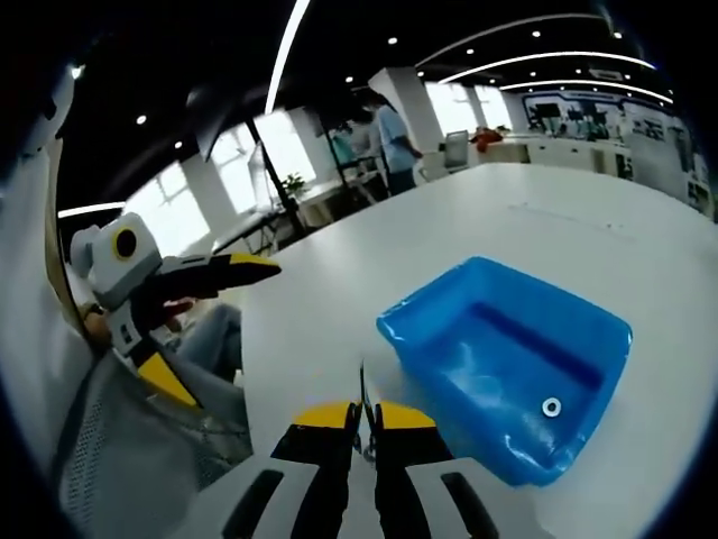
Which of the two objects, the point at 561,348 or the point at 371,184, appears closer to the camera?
the point at 561,348

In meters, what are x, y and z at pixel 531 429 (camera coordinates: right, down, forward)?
(0.112, 0.095, 0.106)

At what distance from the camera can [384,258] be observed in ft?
1.295

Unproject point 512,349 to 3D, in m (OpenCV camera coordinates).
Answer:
(0.126, 0.053, 0.165)

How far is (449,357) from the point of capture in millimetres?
186

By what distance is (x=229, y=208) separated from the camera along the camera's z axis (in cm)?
331.9

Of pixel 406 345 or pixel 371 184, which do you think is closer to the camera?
pixel 406 345

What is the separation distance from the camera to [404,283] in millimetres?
312

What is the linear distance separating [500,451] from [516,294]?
131 mm

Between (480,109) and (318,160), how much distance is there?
3997 mm

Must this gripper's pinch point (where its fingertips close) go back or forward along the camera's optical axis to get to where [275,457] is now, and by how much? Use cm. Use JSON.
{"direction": "back", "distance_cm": 7.2}

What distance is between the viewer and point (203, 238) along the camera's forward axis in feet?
10.790

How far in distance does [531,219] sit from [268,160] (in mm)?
845

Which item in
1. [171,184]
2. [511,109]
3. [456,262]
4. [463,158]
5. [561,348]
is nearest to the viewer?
[561,348]

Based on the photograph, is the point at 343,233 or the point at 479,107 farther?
the point at 479,107

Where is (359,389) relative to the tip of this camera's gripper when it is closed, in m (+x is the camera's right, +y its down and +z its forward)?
(-0.006, 0.029, 0.071)

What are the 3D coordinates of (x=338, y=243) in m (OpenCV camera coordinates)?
(-0.055, -0.101, 0.546)

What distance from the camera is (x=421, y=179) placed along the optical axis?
2.182 meters

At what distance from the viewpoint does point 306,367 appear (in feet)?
0.785

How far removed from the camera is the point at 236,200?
10.922 feet

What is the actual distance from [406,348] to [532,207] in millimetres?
445

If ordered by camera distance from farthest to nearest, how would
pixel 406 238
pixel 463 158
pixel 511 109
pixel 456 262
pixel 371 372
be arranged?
1. pixel 511 109
2. pixel 463 158
3. pixel 406 238
4. pixel 456 262
5. pixel 371 372

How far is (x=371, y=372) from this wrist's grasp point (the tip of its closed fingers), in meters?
0.085

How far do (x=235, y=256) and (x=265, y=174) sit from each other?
0.581 m

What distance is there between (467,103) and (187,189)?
5.791 meters

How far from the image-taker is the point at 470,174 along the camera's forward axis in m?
0.764

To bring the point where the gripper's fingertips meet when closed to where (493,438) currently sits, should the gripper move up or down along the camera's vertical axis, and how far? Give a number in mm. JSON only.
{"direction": "down", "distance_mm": 22}
